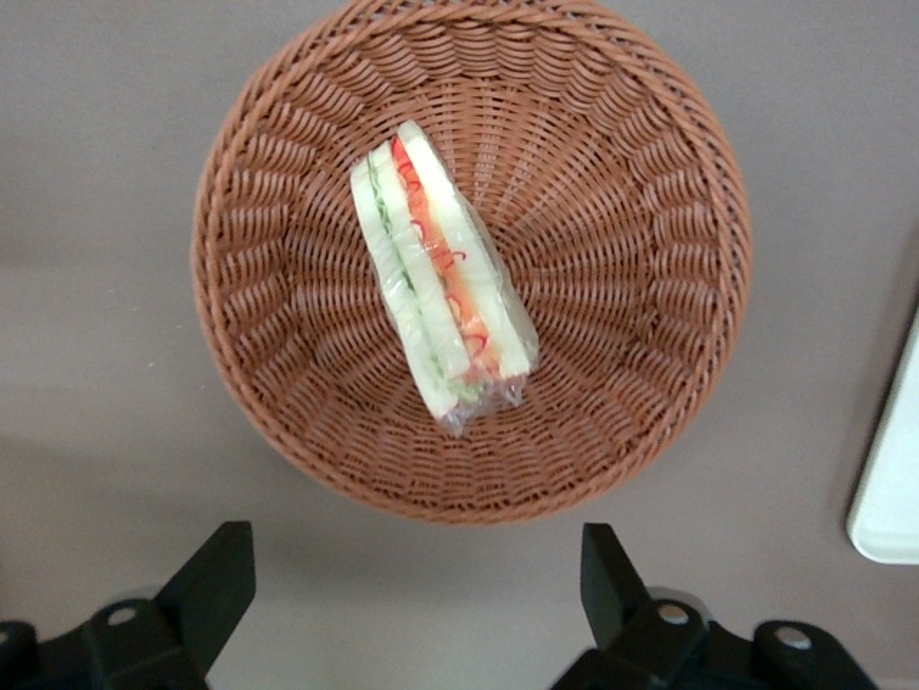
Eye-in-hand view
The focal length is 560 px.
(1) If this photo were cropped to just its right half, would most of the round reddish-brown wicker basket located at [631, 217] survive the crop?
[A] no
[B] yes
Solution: B
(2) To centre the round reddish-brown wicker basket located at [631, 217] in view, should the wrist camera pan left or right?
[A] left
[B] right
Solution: B
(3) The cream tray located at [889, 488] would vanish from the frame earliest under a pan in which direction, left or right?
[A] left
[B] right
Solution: A
